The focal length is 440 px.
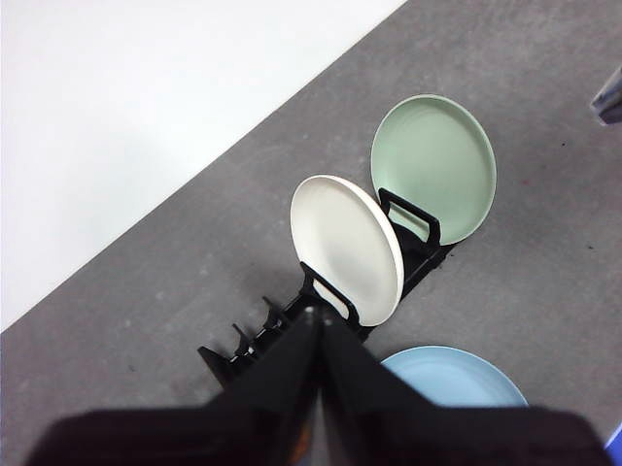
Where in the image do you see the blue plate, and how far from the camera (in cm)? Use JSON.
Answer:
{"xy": [457, 373], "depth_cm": 51.7}

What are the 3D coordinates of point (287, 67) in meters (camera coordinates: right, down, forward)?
(-0.065, -0.349, 0.926)

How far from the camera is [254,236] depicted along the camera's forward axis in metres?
0.753

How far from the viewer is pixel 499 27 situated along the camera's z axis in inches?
35.25

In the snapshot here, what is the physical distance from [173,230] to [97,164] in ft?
0.555

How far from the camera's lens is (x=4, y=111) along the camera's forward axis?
64.8 centimetres

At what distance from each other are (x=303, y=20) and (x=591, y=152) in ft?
1.929

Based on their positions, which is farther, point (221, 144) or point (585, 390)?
point (221, 144)

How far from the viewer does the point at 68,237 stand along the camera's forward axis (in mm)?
795

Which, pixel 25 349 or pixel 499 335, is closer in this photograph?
pixel 499 335

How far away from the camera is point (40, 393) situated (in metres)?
0.684

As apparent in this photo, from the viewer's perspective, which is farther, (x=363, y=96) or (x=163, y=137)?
(x=363, y=96)

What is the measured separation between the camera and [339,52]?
1.001 metres

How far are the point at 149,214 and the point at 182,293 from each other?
0.762 ft

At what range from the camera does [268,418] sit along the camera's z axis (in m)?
0.067

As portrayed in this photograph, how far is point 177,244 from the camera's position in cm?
79.6

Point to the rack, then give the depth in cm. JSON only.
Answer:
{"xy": [254, 350], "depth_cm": 59.0}

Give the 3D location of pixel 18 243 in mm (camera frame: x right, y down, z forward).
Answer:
(-503, 16, 745)

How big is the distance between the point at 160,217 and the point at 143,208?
0.043 m
